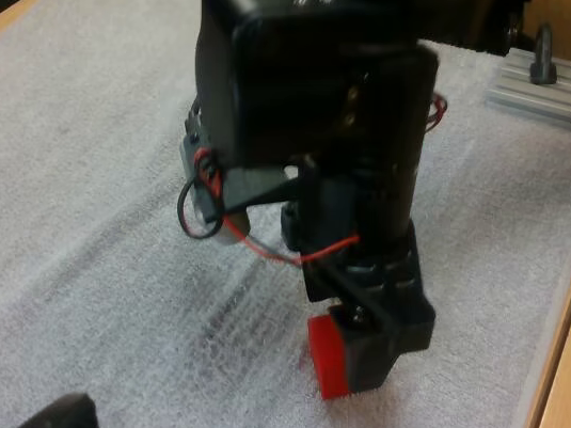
Query: Which one is more in the foreground, the surface at (219,4) or the surface at (26,106)? Return JSON.
Result: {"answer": "surface at (219,4)"}
Query: Is the surface at (50,267) or is the surface at (251,200) the farther one from the camera? Return JSON.
Result: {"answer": "surface at (50,267)"}
Query: Range to the surface at (211,14)? I need it in centimetres. Return JSON.
Result: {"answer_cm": 25.1}
Query: From the viewpoint of this shot, is the surface at (558,341) under 30 centimeters away? Return JSON.
Result: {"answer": false}
Query: In this picture, how far from the camera is the surface at (54,187)? I need it in centimetres. Return JSON.
Result: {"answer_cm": 55.5}
Query: What's the spatial distance between the surface at (26,106) and the surface at (54,187)? I need it in centimetres. Return JSON.
Result: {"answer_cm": 12.4}
